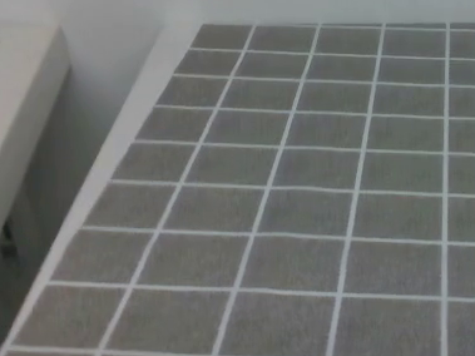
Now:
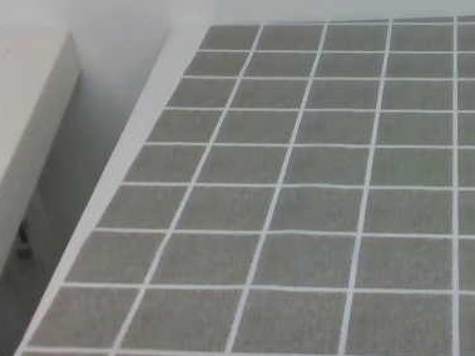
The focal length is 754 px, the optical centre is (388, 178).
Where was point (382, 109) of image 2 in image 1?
[374, 113]
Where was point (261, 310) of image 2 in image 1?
[249, 313]
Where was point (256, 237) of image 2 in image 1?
[245, 239]
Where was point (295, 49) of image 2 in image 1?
[287, 50]
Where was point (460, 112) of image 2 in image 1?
[451, 118]
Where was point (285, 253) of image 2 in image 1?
[273, 256]
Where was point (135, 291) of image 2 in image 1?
[122, 291]
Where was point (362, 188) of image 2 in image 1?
[352, 192]
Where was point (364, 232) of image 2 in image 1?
[353, 236]
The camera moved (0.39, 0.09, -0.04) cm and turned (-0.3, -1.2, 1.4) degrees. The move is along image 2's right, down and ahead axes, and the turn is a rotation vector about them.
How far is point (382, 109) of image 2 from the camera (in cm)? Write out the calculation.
In image 1: (374, 113)
Lens distortion: small
Corrected for the turn = (374, 113) rotated by (0.3, 1.2, -1.4) degrees = (388, 109)
Shift in x = 388 - 382 = 6 px, too small to triangulate
Depth ≈ 48.4 cm
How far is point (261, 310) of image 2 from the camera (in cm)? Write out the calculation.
In image 1: (249, 313)
Lens distortion: small
Corrected for the turn = (249, 313) rotated by (0.3, 1.2, -1.4) degrees = (269, 312)
Shift in x = 269 - 261 = 8 px, too small to triangulate
Depth ≈ 35.2 cm
